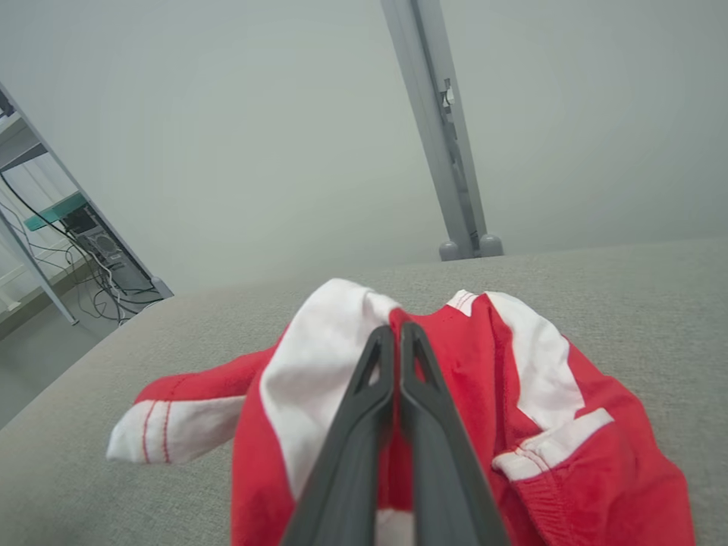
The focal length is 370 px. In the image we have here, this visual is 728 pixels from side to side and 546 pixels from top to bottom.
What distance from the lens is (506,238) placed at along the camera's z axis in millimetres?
676

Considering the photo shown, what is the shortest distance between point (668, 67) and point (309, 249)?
69.2 centimetres

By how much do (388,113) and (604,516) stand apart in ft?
1.975

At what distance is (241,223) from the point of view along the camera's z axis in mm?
915

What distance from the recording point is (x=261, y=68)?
0.660m

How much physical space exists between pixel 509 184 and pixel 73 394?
680 millimetres

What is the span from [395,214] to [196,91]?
0.434m

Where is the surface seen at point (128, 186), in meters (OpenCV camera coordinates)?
(-0.592, -0.217, 0.999)

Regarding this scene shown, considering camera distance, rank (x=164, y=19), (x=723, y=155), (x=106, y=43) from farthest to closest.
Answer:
(x=106, y=43) > (x=164, y=19) > (x=723, y=155)

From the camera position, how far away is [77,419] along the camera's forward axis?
408 millimetres

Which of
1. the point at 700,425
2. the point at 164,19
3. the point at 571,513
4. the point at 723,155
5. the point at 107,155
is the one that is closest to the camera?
the point at 571,513

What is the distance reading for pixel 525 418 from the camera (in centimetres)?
18.1

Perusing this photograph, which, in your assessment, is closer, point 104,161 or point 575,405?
point 575,405

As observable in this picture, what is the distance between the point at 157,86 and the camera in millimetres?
768

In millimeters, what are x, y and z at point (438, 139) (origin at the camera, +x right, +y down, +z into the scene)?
(121, -215, 616)

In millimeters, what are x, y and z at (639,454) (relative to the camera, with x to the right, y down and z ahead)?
(122, 80, 149)

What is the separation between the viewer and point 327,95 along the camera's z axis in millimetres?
640

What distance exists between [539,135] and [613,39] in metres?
0.139

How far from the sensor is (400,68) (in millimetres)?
572

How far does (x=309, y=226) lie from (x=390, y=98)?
1.074 feet

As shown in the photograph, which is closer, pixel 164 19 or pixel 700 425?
pixel 700 425

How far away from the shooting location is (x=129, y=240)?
1.150 meters

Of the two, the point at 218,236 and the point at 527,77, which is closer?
the point at 527,77
